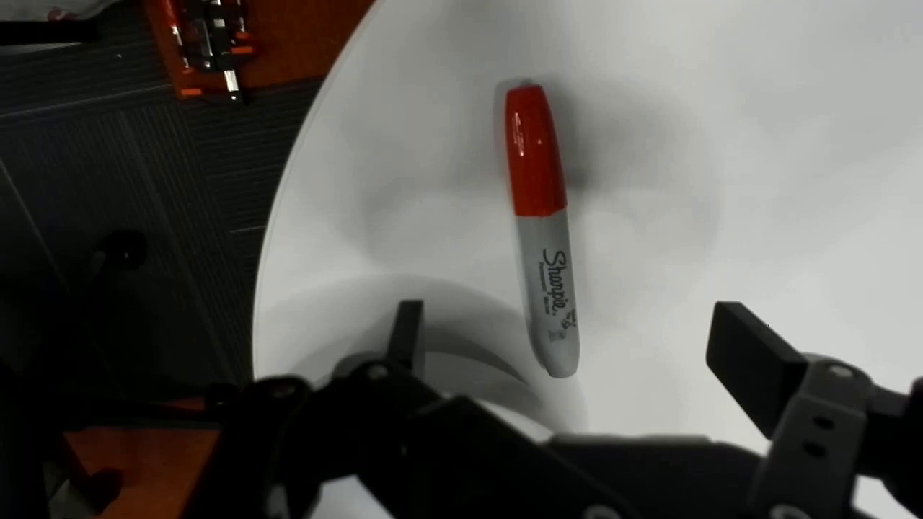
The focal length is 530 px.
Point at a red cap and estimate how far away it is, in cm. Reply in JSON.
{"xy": [536, 177], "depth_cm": 21.2}
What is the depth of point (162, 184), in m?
0.997
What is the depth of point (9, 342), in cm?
114.8
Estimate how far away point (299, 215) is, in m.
0.237
